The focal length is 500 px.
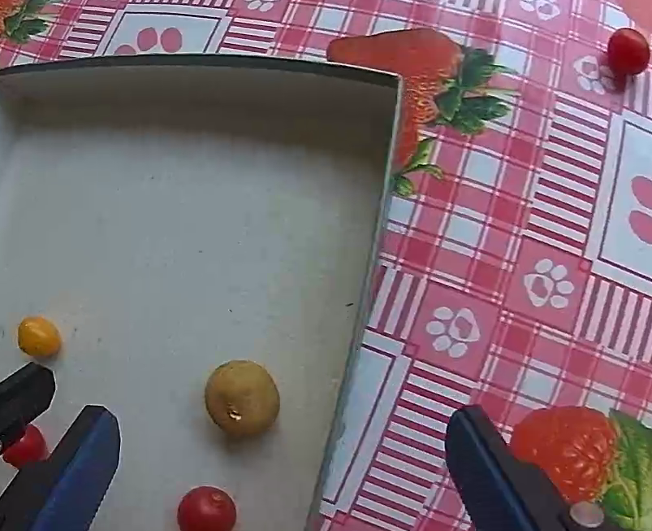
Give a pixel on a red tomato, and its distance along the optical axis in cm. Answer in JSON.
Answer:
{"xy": [206, 514], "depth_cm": 16.4}

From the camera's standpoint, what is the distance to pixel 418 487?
0.567 ft

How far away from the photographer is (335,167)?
19.4 centimetres

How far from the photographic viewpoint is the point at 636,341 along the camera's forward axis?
165mm

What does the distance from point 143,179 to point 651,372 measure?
8.95 inches

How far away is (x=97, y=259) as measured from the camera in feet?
0.681

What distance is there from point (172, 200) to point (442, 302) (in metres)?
0.118

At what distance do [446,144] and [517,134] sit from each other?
1.17 inches

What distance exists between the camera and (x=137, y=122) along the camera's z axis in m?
0.214

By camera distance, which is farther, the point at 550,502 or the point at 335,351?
the point at 335,351

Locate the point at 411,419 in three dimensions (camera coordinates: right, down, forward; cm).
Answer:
(3.2, 5.6, 17.7)

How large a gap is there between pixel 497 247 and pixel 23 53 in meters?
0.274

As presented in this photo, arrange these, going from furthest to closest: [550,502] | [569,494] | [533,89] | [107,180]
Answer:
[107,180]
[533,89]
[569,494]
[550,502]

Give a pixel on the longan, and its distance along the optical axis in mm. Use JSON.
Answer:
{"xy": [243, 398], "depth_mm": 162}

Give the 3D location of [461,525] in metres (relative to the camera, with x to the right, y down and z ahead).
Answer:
(0.053, 0.097, 0.167)

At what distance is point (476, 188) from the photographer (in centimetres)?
18.5

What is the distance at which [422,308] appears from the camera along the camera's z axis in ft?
0.599

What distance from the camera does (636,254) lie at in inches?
6.68

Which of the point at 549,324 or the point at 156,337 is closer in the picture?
the point at 549,324
